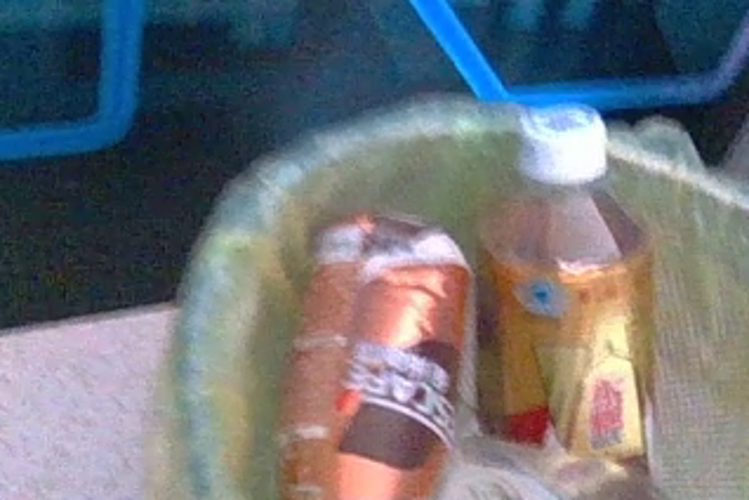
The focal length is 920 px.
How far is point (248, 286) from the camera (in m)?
0.270
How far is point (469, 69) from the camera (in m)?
0.596
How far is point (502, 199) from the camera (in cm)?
34.9
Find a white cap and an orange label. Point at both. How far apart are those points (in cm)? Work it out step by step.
White cap: at (564, 152), depth ≈ 32.3 cm
Orange label: at (568, 336), depth ≈ 33.5 cm
Gap in the image plane ≈ 6.7 cm
Depth gap = 33.5 - 32.3 = 1.2 cm
Total distance = √(gap in the image plane² + depth gap²) = √(6.7² + 1.2²) = 6.8 cm
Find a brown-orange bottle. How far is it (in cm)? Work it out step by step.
Pixel: (568, 260)
Edges: (484, 283), (653, 283)
Size in the image = 653 - 484 = 169 px
Real size ≈ 6.2 cm
Distance from the camera = focal length · real size / size in the image = 920 · 6.2 / 169 = 33.8 cm
